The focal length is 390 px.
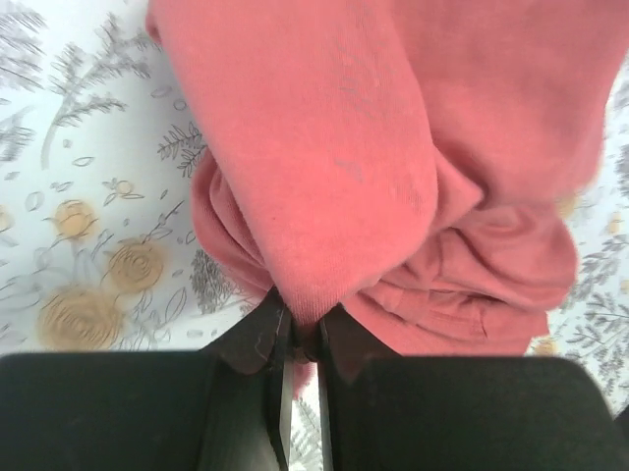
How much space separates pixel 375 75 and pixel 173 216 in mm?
145

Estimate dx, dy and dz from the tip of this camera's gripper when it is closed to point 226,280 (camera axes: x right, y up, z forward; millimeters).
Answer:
(-46, -6, 80)

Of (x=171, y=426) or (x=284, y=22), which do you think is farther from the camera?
(x=284, y=22)

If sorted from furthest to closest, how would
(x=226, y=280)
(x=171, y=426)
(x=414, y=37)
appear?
(x=226, y=280) > (x=414, y=37) > (x=171, y=426)

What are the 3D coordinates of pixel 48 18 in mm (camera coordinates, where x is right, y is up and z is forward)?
(-129, 110, 190)

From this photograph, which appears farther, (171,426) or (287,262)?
(287,262)

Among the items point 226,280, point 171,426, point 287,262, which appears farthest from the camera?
point 226,280

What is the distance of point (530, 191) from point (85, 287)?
0.713 feet

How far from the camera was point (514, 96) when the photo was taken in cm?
14.4

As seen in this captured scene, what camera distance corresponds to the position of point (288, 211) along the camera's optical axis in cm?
10.2

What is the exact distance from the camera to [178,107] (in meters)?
0.21

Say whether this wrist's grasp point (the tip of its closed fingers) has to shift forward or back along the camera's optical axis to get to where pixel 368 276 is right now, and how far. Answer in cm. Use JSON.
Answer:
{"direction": "back", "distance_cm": 4.6}

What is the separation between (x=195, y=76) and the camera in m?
0.11

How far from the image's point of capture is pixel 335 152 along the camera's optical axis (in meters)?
0.11

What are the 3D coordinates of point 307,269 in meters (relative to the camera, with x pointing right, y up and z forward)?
(0.000, -0.008, 0.099)

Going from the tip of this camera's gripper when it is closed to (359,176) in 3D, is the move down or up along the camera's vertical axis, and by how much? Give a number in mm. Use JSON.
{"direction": "up", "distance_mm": 36}

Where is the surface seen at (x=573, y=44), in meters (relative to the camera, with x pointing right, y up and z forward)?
(0.099, 0.072, 0.141)

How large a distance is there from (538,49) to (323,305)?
0.13 metres

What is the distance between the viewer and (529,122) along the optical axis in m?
0.15

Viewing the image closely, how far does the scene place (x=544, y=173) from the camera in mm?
148

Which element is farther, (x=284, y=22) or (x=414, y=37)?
(x=414, y=37)

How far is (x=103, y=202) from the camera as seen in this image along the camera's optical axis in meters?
0.20

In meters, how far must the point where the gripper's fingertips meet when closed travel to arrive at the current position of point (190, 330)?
0.11

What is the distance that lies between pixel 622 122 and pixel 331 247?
0.39 meters

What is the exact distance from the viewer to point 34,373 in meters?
0.03

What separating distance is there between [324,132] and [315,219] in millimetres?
26

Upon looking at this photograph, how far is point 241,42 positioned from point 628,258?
1.377ft
